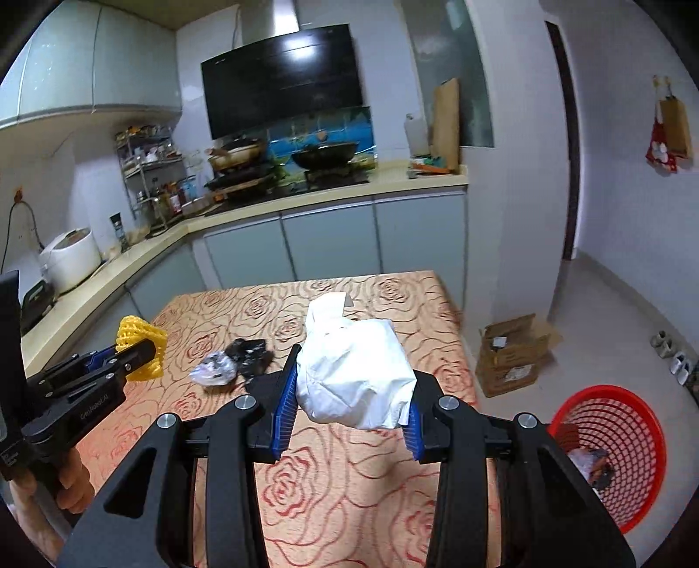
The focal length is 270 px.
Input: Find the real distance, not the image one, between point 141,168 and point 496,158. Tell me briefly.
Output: Approximately 147.6 cm.
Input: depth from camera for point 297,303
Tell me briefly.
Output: The depth is 49.8 cm.
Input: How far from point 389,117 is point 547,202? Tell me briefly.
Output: Somewhere around 97.4 cm.
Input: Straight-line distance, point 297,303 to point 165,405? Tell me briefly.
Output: Approximately 30.0 cm.
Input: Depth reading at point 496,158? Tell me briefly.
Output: Its depth is about 66.9 cm.
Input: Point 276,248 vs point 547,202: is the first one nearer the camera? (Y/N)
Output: N.
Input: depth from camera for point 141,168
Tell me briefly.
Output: Approximately 91.3 cm.
